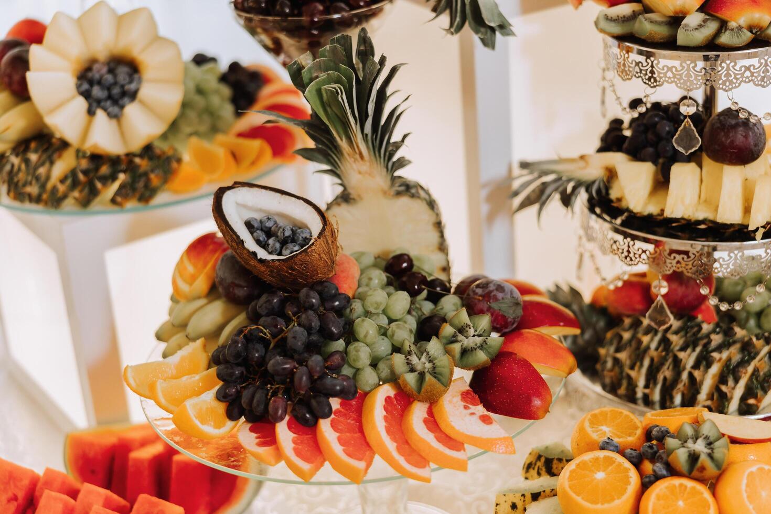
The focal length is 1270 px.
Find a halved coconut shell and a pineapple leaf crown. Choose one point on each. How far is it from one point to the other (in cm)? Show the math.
Halved coconut shell: pixel (284, 213), depth ~ 113.5 cm
Pineapple leaf crown: pixel (349, 108), depth ~ 116.4 cm
Difference across the image ~ 11.2 cm
Depth difference = 116.4 - 113.5 = 2.9 cm
Distance = sqrt(difference across the image**2 + depth difference**2) = sqrt(11.2**2 + 2.9**2) = 11.6 cm
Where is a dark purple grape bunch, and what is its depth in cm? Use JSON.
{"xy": [285, 357], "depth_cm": 106.6}
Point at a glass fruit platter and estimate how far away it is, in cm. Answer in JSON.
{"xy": [282, 474], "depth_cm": 105.2}
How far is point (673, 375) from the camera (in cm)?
126.3
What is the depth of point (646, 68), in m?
1.159
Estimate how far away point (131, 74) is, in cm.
140.2
